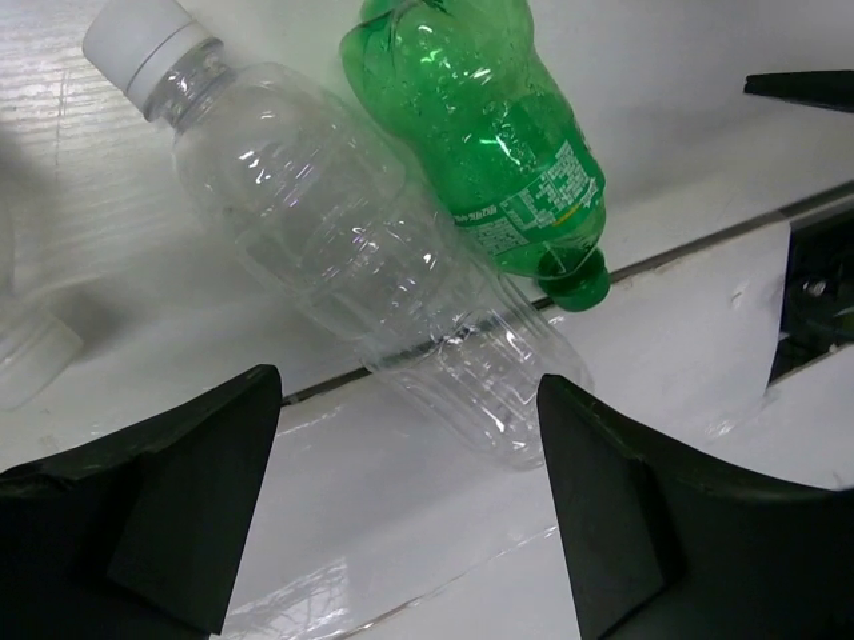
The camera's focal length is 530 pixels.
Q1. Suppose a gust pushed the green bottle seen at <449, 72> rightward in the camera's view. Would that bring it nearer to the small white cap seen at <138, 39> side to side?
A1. no

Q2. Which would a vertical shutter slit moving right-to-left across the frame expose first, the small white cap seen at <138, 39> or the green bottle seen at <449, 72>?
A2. the green bottle

